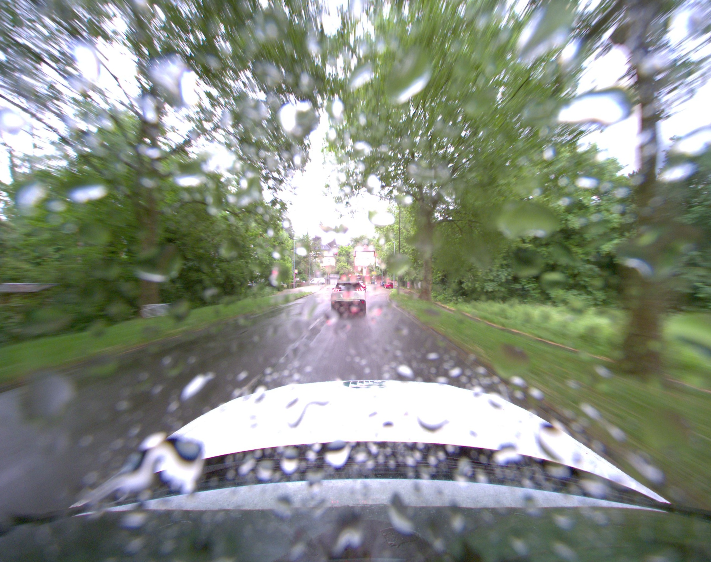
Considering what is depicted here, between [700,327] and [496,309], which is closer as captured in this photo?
[700,327]

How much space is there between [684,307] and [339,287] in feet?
78.8

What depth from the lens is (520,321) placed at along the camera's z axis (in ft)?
56.9

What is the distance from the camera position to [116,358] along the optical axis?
18.9 ft

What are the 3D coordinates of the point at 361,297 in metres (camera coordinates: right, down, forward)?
(0.03, 0.83, 12.57)

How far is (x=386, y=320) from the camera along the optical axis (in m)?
9.96

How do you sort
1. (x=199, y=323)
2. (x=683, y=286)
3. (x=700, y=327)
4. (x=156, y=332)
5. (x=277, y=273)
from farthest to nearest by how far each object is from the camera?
(x=277, y=273) > (x=683, y=286) > (x=700, y=327) > (x=199, y=323) > (x=156, y=332)

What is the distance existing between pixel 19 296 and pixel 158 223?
1122 centimetres

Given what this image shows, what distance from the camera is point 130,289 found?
16470 mm

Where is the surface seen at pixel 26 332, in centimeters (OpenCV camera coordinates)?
(-1413, 220, 1126)

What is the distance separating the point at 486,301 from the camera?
26.8m

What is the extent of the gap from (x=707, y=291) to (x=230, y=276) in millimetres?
33030

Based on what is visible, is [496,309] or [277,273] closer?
[496,309]

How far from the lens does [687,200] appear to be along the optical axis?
23.2 meters

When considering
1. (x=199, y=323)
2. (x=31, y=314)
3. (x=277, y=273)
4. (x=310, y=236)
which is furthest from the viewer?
(x=310, y=236)

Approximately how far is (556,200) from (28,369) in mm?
12641

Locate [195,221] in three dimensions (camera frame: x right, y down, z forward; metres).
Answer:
(-11.01, -3.82, 17.78)

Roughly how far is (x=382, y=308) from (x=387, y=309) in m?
1.17

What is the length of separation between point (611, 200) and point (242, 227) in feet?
103

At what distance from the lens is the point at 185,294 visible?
21.6m

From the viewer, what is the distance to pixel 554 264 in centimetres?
2729

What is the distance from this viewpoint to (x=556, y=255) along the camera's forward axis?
23082mm

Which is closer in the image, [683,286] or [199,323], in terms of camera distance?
[199,323]
